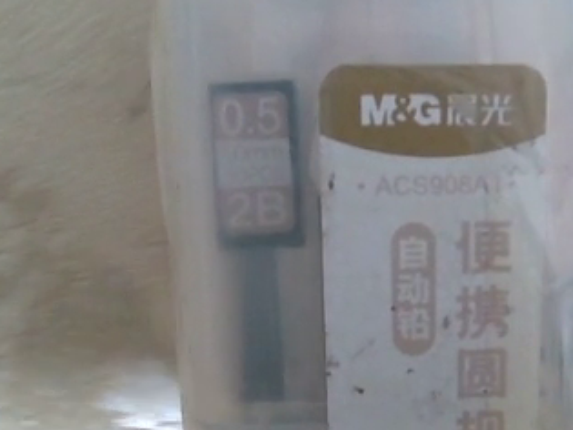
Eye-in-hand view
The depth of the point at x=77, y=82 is 12 cm.
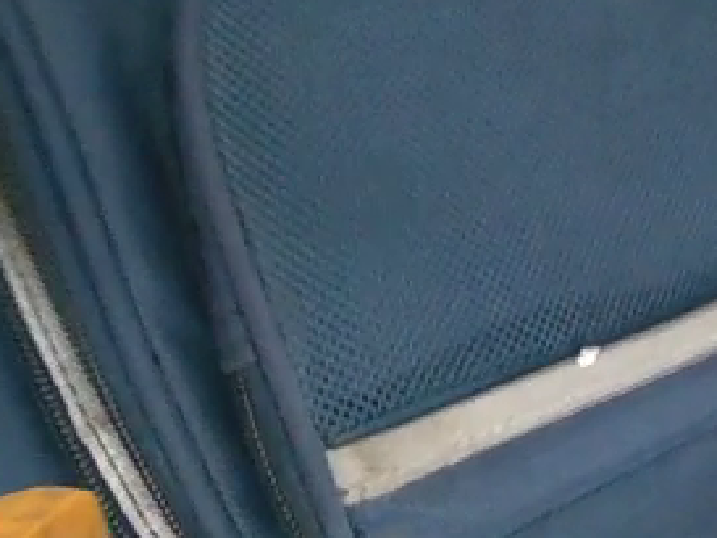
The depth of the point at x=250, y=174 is 18 cm.
